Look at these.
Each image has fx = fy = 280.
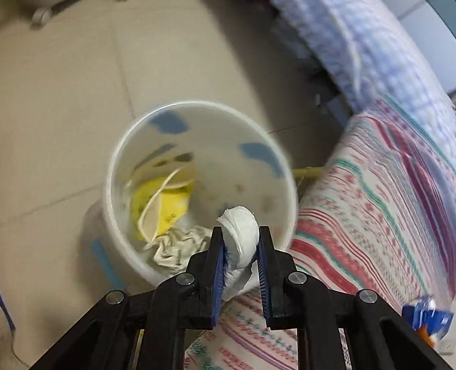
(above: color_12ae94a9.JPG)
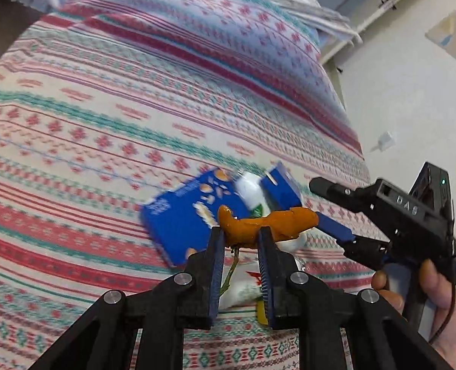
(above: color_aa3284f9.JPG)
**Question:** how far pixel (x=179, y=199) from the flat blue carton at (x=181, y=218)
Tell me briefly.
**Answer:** Roughly 0.018 meters.

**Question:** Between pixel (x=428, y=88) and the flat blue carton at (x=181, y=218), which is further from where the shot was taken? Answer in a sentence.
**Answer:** Pixel (x=428, y=88) is further.

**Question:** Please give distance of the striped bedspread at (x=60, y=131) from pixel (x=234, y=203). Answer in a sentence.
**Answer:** It's about 0.196 meters.

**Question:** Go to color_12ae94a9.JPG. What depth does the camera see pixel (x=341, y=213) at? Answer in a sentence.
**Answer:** It's 0.269 meters away.

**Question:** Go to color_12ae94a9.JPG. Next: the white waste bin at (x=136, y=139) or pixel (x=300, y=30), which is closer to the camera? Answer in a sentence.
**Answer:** It's the white waste bin at (x=136, y=139).

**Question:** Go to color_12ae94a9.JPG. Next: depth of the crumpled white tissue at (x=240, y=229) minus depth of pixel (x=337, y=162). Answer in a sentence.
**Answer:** I'd say -0.214 meters.

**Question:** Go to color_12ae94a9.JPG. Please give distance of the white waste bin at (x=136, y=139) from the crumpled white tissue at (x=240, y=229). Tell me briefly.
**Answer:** Close to 0.145 meters.

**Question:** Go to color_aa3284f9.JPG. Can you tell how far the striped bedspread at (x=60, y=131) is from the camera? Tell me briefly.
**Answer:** Depth: 0.189 meters.

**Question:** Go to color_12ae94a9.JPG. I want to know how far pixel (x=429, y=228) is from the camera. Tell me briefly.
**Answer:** Close to 0.390 meters.

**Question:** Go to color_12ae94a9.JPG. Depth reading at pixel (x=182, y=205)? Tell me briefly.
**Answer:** About 0.340 meters.

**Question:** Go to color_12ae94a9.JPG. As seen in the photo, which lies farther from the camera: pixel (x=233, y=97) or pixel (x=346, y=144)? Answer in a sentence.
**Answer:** Pixel (x=233, y=97), it's more distant.

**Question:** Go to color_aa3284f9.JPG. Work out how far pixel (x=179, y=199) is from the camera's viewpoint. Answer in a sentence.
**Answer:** The depth is 0.207 meters.

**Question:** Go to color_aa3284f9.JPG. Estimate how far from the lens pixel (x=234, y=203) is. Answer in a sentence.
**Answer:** I'd say 0.237 meters.

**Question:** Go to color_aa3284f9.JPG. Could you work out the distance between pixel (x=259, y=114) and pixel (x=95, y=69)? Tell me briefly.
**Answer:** Roughly 0.257 meters.

